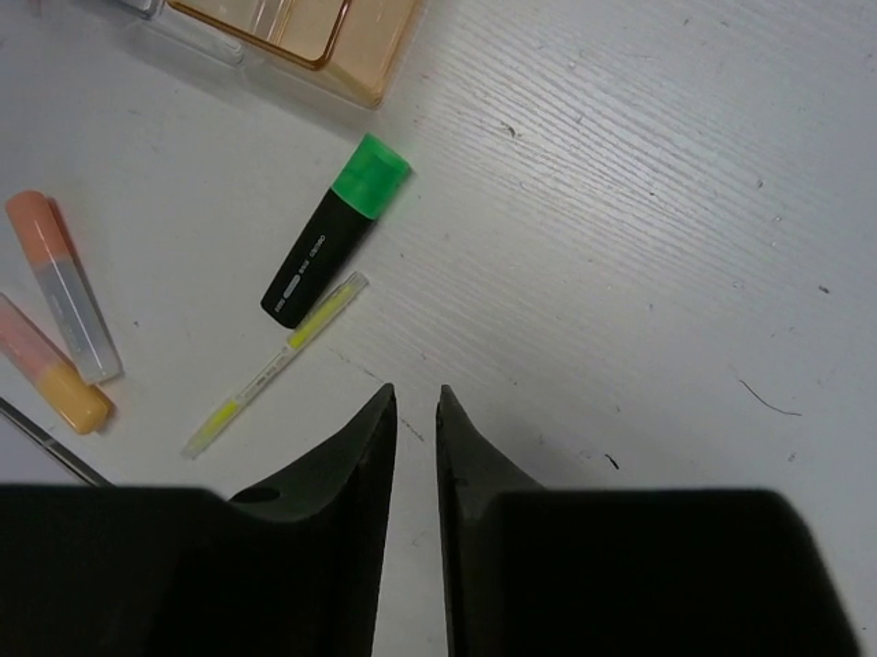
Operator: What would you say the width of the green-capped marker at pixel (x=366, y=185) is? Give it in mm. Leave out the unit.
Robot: 25
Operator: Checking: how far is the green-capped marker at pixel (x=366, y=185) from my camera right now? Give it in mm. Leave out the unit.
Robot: 254
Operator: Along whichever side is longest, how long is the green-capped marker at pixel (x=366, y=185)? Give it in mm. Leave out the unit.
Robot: 103
